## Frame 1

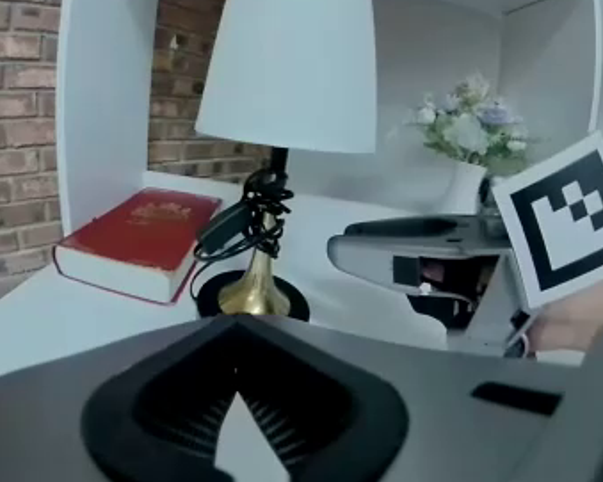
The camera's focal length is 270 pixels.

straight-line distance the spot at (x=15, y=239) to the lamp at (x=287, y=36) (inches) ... 26.0
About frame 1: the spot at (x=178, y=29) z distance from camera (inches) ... 18.5
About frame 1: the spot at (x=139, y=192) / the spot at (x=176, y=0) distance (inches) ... 19.2
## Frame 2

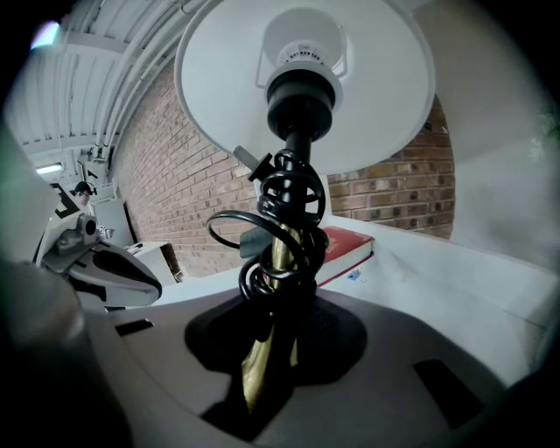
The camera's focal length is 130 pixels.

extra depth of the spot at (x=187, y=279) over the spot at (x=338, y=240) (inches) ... 31.3
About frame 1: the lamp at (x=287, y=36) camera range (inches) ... 5.4
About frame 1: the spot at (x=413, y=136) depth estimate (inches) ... 30.2
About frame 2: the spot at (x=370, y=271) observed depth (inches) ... 9.5
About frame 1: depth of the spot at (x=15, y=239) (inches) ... 14.8
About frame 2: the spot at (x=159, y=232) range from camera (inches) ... 43.1
